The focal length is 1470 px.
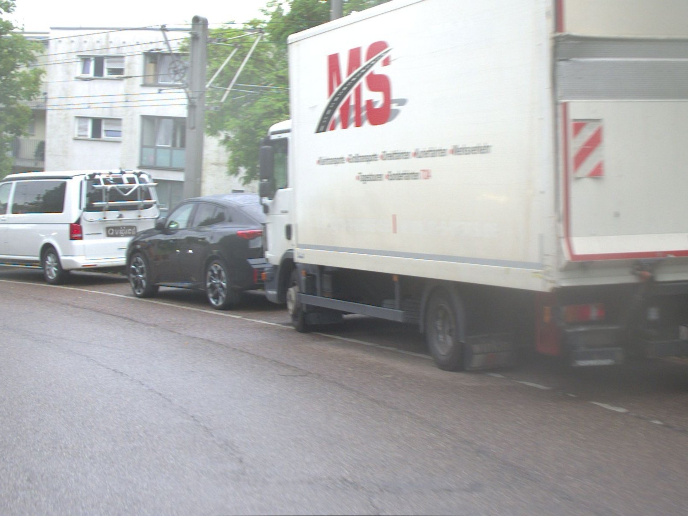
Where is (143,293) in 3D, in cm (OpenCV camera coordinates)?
(-318, 55, 2342)

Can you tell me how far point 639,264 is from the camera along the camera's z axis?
10932 millimetres

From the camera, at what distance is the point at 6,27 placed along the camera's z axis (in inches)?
1178

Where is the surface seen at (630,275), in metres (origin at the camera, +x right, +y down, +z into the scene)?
(2.12, 0.13, 10.94)

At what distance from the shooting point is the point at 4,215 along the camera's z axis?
27.6 metres

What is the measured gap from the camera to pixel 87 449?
31.2ft

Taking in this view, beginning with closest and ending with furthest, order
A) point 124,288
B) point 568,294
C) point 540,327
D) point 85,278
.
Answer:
point 568,294 < point 540,327 < point 124,288 < point 85,278

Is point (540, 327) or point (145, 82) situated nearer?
point (540, 327)

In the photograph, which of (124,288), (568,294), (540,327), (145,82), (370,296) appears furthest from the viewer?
(145,82)

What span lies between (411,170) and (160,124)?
171ft

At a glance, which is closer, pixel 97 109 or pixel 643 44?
pixel 643 44

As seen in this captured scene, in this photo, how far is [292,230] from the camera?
17.5 m

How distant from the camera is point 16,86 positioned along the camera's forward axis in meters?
31.4

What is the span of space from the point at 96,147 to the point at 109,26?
17.6 feet

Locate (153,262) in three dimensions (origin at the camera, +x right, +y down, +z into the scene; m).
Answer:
(-2.93, 0.07, 22.65)

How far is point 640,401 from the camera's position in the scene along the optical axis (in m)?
11.1

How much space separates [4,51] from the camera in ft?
99.4

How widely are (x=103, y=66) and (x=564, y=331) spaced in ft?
183

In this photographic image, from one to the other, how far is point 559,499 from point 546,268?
355 centimetres

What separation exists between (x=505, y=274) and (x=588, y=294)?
0.73m

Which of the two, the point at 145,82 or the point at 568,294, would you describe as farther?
the point at 145,82

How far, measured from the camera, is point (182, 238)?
2187 cm

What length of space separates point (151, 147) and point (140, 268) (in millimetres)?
42142
